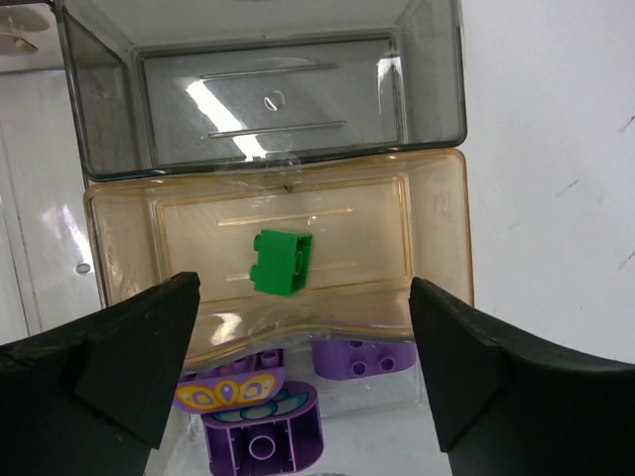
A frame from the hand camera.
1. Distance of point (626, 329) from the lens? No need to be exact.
10 inches.
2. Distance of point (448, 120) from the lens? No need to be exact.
7 inches.
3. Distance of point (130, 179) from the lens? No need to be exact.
6 inches.
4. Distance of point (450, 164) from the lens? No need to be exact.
7 inches.
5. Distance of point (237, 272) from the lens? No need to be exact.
9 inches.
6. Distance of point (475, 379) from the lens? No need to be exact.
3 inches.
